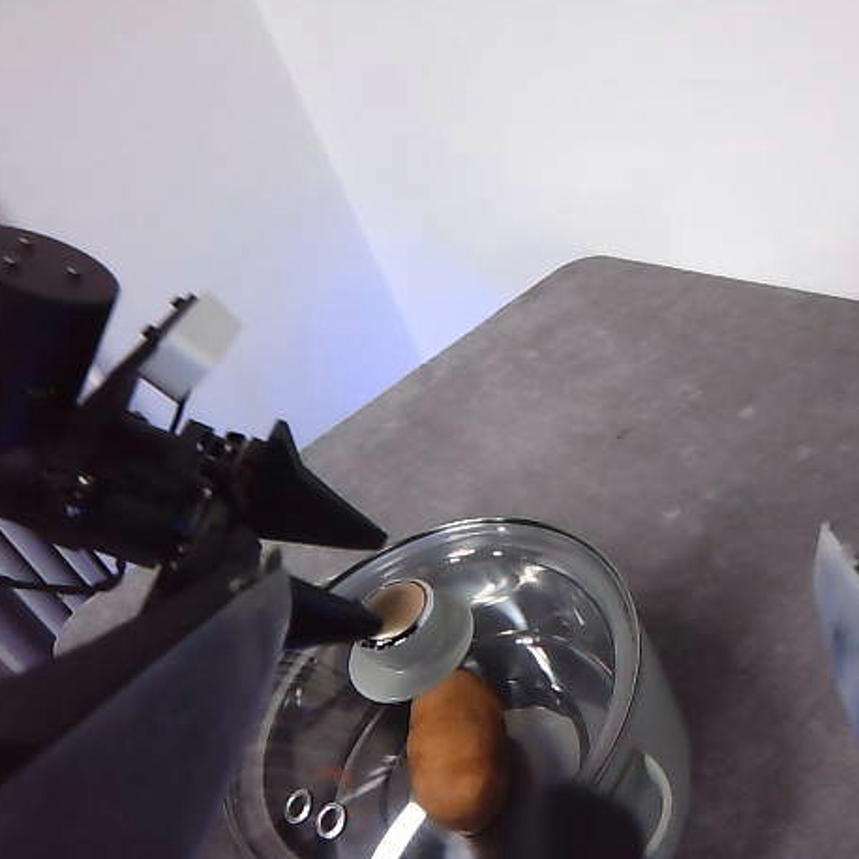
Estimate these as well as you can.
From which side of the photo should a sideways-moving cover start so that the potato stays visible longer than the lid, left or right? Left.
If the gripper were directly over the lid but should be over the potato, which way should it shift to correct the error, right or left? Right.
